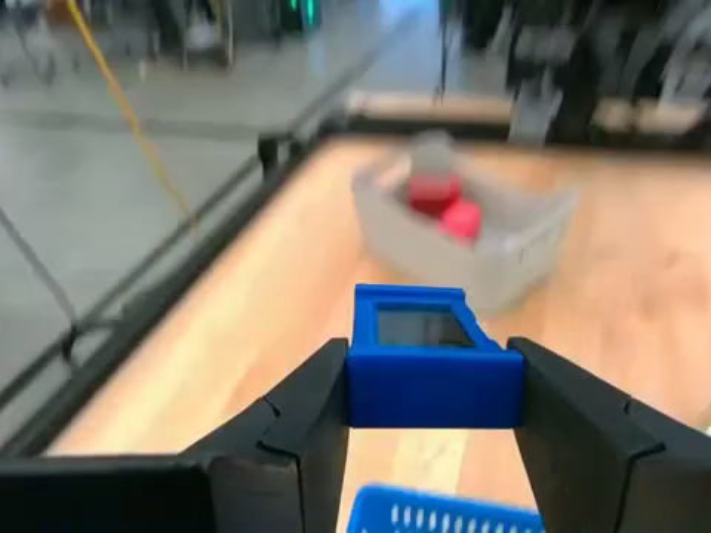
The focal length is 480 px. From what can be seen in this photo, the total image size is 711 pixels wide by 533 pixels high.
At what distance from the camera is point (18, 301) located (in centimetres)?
195.5

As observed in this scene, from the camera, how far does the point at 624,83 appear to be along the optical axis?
38.7 cm

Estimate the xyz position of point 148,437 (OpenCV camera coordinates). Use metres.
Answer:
(-0.158, 0.131, 0.373)

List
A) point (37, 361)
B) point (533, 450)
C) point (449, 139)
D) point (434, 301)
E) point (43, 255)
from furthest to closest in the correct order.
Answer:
point (43, 255) → point (37, 361) → point (449, 139) → point (434, 301) → point (533, 450)

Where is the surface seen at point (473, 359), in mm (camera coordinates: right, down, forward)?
(23, 18, 93)

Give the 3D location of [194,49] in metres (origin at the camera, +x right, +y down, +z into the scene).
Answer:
(-1.425, -1.934, 4.358)

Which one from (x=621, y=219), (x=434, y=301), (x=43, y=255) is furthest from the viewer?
(x=43, y=255)

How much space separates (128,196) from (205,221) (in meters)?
0.568

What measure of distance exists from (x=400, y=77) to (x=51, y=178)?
94.39 inches

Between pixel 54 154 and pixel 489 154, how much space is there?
10.633 ft

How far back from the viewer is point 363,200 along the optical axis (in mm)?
472

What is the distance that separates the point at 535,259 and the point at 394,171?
22.5 cm

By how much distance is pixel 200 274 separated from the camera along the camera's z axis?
20.68 inches

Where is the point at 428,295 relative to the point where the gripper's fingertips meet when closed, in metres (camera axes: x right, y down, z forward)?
(0.005, -0.012, 0.030)

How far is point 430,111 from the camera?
775 mm

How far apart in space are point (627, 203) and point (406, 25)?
15.765ft

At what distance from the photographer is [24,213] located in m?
2.523

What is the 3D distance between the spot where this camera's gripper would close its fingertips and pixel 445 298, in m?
0.031

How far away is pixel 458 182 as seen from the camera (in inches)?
20.85

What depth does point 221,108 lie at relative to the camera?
346.7 cm

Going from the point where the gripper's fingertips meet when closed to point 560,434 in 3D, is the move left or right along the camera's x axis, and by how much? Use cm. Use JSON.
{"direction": "right", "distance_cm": 1.7}

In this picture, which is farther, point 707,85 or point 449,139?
point 449,139

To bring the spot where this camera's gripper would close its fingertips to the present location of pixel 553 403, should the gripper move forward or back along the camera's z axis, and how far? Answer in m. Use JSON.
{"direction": "back", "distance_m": 0.031}

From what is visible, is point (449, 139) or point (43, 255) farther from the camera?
point (43, 255)

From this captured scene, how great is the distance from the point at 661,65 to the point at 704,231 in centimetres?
20.0

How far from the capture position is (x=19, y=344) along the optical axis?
69.17 inches

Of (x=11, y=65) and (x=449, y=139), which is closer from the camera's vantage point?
(x=449, y=139)
